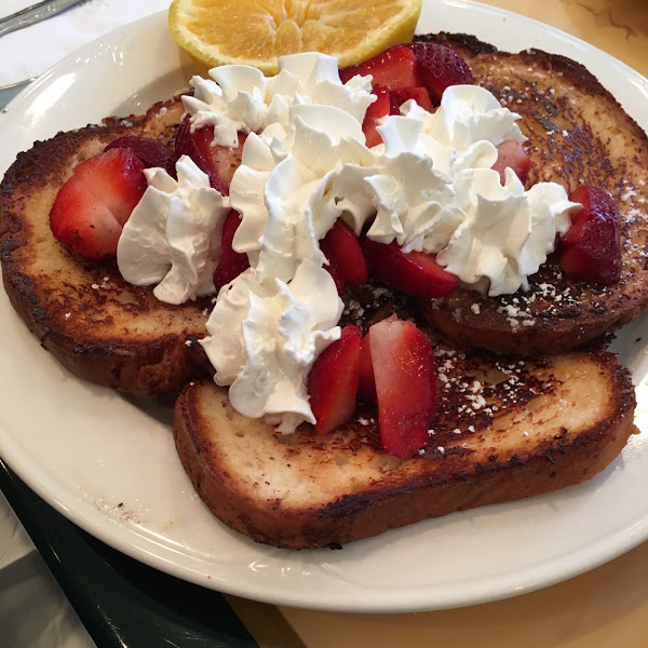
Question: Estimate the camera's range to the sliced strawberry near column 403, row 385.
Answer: 26.1 centimetres

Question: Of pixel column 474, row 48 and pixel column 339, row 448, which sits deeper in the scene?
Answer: Pixel column 474, row 48

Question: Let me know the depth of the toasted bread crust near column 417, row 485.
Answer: 25.3 centimetres

